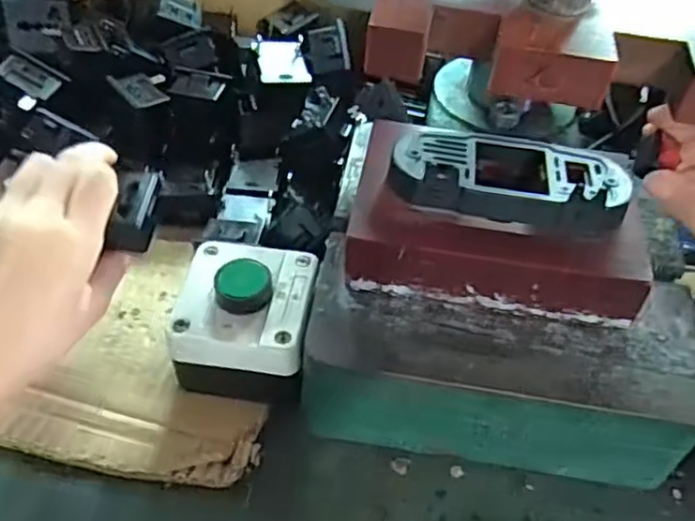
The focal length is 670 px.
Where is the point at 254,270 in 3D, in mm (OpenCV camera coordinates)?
(-47, 5, 342)

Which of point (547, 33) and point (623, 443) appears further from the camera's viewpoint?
point (623, 443)

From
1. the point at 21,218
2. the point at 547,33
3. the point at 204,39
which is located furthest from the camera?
the point at 204,39

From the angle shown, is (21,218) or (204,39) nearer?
(21,218)

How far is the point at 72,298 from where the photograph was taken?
12.25 inches

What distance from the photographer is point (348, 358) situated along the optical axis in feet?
1.030

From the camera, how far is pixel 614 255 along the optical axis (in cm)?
31.6

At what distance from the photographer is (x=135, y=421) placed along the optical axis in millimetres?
350

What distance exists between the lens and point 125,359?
371 mm

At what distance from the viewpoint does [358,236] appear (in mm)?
317

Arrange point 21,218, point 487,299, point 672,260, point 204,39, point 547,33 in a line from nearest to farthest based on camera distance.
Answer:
1. point 547,33
2. point 21,218
3. point 487,299
4. point 672,260
5. point 204,39

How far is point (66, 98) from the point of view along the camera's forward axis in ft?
1.481

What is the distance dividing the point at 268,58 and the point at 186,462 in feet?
0.861

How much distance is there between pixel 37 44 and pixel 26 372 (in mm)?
261

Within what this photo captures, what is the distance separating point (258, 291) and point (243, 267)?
1.5cm

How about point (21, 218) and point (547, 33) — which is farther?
point (21, 218)

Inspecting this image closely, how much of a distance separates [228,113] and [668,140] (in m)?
0.266

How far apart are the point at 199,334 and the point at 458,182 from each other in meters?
0.145

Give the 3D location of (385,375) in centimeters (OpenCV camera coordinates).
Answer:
(1.8, 5.3, 31.2)

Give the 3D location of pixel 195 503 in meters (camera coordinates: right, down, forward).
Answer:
(-0.073, 0.118, 0.324)

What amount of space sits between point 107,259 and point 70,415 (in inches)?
3.26

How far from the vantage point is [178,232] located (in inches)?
17.08

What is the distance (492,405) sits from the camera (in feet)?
1.031
